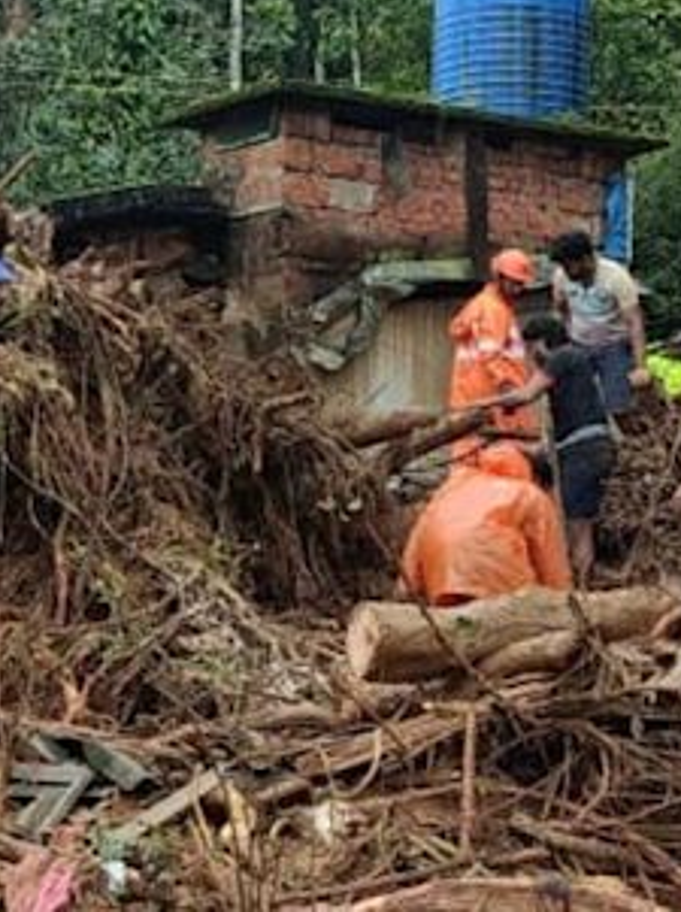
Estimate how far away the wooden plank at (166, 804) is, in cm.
549.6
